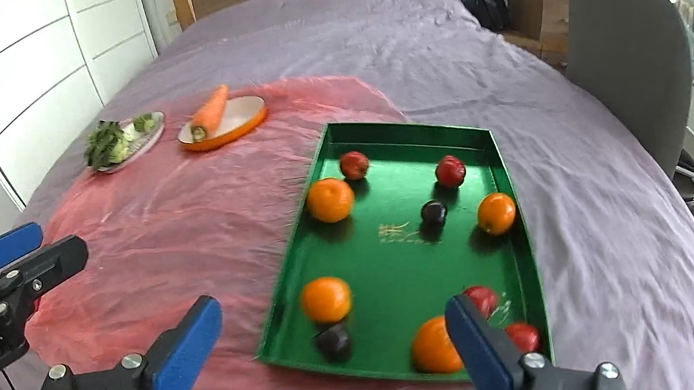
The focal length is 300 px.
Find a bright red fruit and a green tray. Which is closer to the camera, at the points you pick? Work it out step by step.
Bright red fruit: at (451, 172), depth ≈ 30.2 cm
Green tray: at (403, 278), depth ≈ 25.3 cm
Compare the depths: 25.3 < 30.2
Closer to the camera: green tray
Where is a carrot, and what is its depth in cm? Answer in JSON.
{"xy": [205, 121], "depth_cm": 45.4}
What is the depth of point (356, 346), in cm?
21.6
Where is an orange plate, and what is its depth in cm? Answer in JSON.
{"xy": [245, 112], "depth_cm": 51.1}
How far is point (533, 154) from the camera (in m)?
0.336
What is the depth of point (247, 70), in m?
0.692
